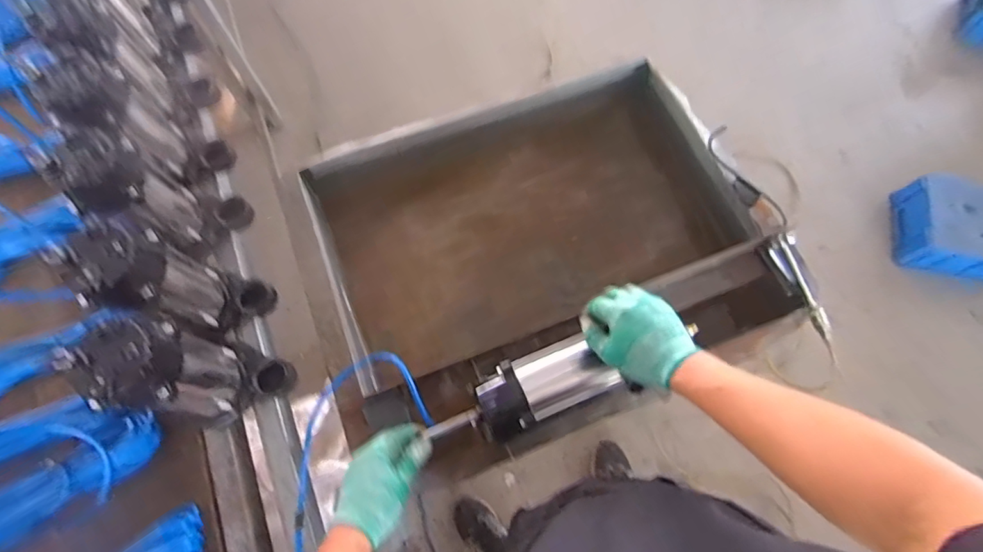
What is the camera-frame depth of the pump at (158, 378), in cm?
62.6
